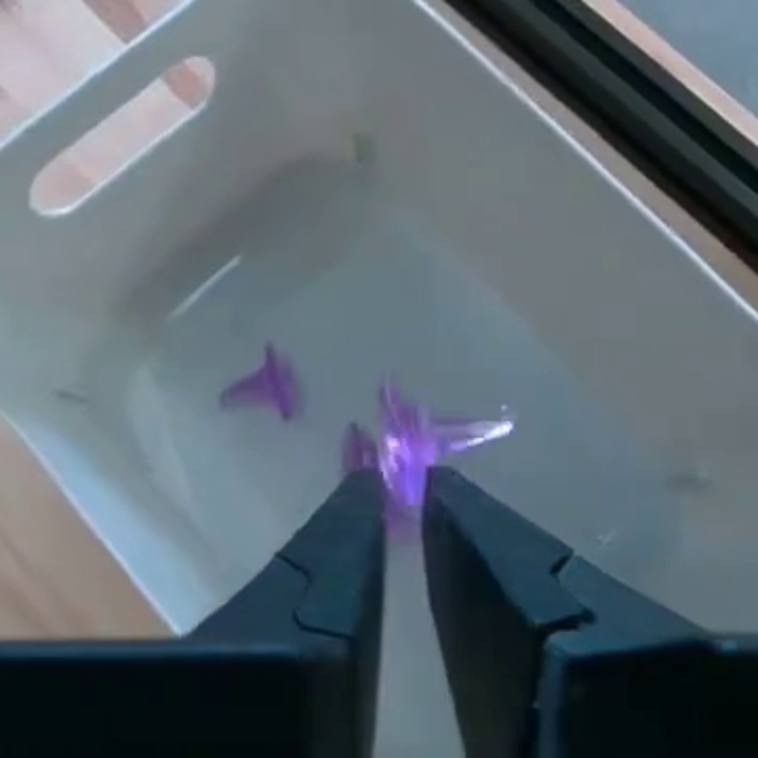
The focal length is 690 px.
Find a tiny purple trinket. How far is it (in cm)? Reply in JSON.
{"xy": [264, 388], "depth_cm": 21.9}
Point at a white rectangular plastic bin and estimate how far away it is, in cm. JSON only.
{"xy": [367, 220], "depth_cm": 22.9}
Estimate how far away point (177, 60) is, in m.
0.163
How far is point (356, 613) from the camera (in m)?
0.063
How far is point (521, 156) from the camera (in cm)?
16.2
